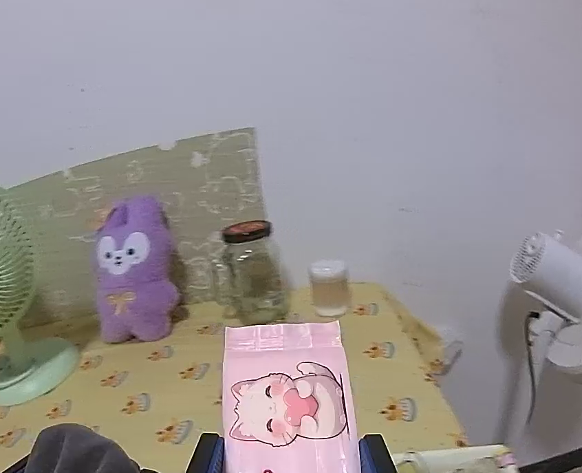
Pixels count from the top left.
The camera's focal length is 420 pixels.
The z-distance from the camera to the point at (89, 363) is 56.6 centimeters.
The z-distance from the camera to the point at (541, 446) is 92.3 centimeters.
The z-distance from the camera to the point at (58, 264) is 68.5 centimeters.
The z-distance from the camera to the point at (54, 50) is 59.1 centimeters.
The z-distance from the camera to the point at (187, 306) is 70.7 centimeters.
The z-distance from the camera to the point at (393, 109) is 66.3 centimeters.
